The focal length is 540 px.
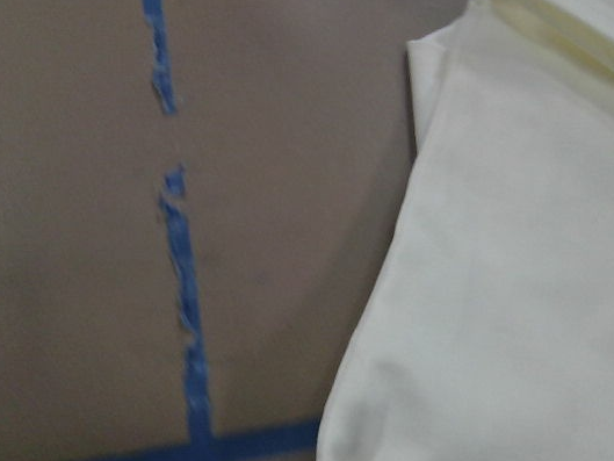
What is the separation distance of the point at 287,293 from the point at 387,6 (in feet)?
0.569

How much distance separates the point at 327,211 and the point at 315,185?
0.050 feet

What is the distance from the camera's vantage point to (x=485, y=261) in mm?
228

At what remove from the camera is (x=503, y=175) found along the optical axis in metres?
0.248

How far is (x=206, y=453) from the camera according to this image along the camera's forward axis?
19.9cm

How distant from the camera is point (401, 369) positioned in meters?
0.205

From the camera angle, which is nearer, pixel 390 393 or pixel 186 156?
pixel 390 393

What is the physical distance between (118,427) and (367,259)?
0.394ft

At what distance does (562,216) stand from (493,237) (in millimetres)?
32

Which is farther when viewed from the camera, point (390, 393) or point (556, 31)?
point (556, 31)

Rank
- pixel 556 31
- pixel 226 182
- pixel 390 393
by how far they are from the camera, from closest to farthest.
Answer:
pixel 390 393, pixel 226 182, pixel 556 31

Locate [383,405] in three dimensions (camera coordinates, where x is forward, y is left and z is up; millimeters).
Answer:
(199, -28, -65)

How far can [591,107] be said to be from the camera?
0.860 ft

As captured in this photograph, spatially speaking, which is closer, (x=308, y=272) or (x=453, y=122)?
(x=308, y=272)

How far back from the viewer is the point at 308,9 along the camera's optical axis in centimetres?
30.2

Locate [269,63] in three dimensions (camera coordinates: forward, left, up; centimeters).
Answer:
(28.4, 1.9, 8.7)

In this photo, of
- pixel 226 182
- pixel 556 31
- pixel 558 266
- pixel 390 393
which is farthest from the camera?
pixel 556 31

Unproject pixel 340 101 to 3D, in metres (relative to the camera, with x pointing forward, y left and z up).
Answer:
(0.272, -0.017, 0.064)

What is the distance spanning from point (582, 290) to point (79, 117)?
0.759 feet

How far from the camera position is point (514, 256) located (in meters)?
0.229

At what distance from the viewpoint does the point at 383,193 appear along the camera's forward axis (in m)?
0.247

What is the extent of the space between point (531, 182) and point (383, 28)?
11.5 centimetres

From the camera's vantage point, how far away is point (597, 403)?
0.200m
